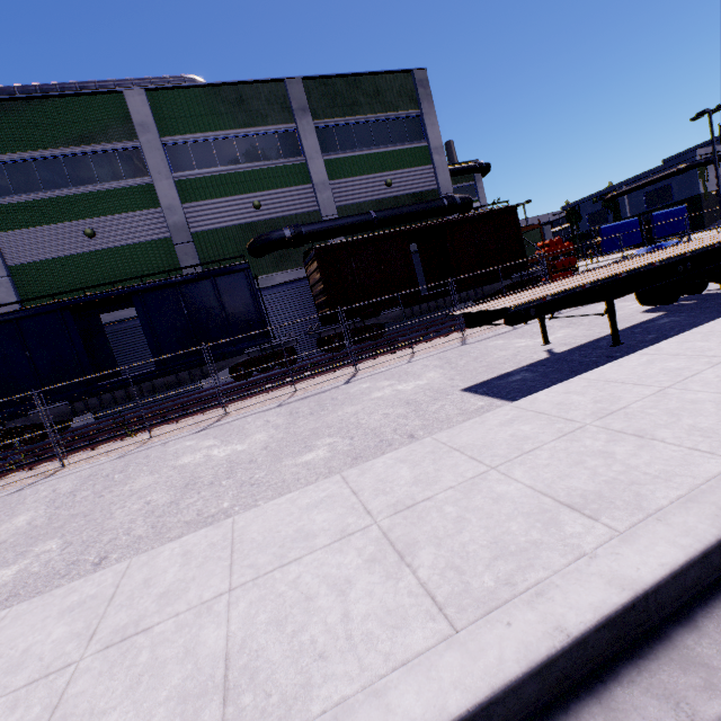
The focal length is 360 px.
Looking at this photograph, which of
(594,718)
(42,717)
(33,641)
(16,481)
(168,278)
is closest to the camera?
(594,718)

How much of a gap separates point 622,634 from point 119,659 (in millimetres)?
3046

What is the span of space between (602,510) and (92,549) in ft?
20.8

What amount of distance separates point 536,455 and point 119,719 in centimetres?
355

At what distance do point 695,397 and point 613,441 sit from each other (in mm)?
1276

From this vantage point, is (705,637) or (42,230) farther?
(42,230)

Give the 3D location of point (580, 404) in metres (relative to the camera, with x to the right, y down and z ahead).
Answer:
(2.67, 0.54, 4.37)

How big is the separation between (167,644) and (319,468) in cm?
348

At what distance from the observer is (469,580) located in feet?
7.41

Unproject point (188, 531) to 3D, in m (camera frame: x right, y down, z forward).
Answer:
(-2.34, 2.32, 4.91)

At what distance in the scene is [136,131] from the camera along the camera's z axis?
17.6 m

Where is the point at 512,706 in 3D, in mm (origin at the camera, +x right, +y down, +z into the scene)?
(690, 1577, 1642)

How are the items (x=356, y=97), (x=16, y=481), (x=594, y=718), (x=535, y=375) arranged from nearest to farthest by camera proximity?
(x=594, y=718) → (x=535, y=375) → (x=16, y=481) → (x=356, y=97)

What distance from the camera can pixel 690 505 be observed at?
235 centimetres

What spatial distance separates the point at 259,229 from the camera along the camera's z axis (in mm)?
19797

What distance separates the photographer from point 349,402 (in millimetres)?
9414

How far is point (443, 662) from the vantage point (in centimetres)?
178

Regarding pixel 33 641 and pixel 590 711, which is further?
pixel 33 641

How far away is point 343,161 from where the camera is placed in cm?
2106

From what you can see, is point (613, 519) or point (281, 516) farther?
point (281, 516)

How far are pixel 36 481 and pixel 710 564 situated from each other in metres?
12.2

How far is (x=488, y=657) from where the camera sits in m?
1.75

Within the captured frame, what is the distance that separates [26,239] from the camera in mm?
16641
